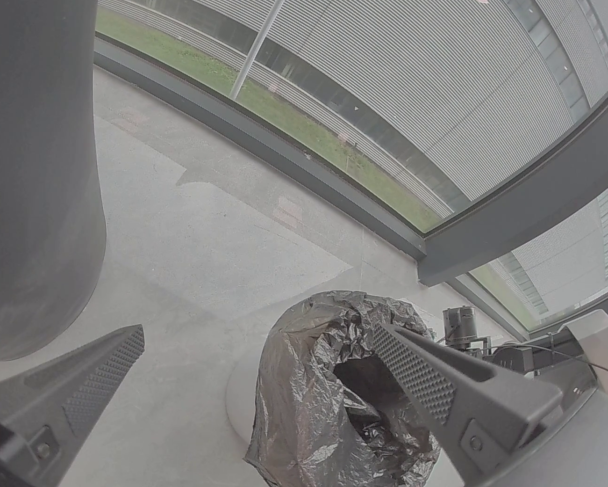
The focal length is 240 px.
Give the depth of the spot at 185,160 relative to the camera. 45.6 centimetres
